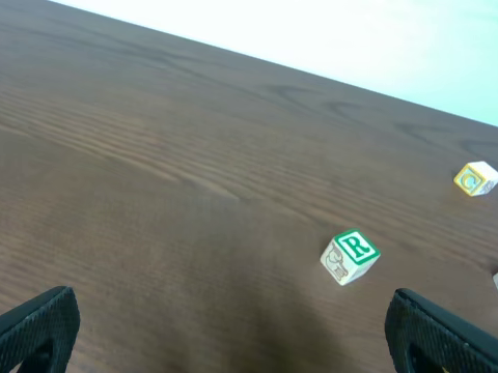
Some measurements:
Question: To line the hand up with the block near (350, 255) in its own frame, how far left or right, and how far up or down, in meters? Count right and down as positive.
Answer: [+0.095, +0.093]

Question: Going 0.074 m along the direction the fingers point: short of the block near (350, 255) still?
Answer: yes

